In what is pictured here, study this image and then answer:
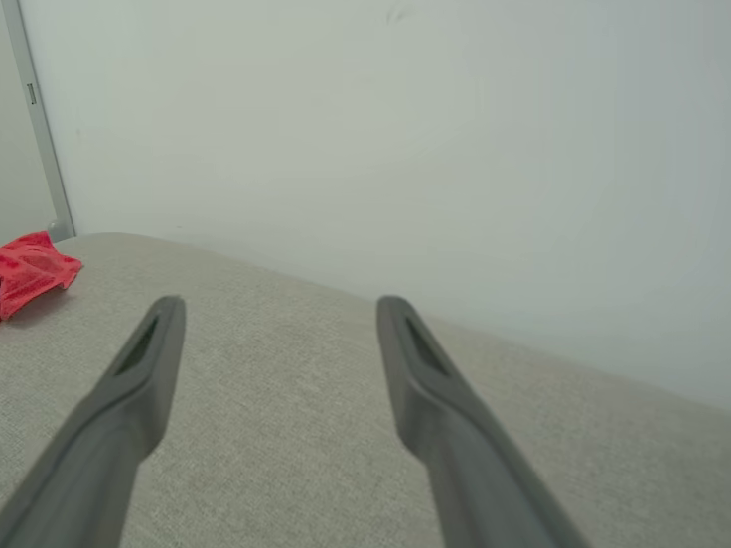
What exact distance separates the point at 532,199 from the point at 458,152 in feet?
0.293

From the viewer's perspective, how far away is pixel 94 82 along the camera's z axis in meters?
0.749

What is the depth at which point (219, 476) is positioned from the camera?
0.267m

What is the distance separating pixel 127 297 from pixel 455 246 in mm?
363

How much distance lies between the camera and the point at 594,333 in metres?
0.551

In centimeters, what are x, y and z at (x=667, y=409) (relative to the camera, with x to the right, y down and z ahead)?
(21.2, 9.6, 37.7)

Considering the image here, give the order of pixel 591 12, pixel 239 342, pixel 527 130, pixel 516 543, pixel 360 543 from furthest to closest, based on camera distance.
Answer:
pixel 527 130 > pixel 591 12 > pixel 239 342 > pixel 360 543 > pixel 516 543

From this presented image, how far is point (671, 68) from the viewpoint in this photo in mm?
443

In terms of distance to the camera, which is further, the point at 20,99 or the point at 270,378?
the point at 20,99

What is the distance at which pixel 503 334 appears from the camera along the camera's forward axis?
0.595 metres

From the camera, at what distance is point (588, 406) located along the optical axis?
0.362 meters

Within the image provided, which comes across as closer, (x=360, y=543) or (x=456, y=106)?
(x=360, y=543)

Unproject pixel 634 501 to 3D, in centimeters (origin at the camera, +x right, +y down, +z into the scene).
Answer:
(14.5, 12.4, 28.5)

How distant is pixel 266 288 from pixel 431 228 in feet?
0.695

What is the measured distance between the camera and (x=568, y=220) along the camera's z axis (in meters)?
0.521

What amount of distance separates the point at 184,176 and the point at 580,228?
21.61 inches

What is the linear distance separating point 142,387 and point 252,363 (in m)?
0.295

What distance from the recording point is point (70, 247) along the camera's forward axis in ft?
1.831

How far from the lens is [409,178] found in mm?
574

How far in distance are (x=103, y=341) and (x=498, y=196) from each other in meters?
0.414

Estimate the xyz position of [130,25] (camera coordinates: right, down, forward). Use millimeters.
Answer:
(-345, -372, 672)

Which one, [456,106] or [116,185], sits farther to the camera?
[116,185]

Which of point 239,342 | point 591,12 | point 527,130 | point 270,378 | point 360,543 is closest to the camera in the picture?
point 360,543
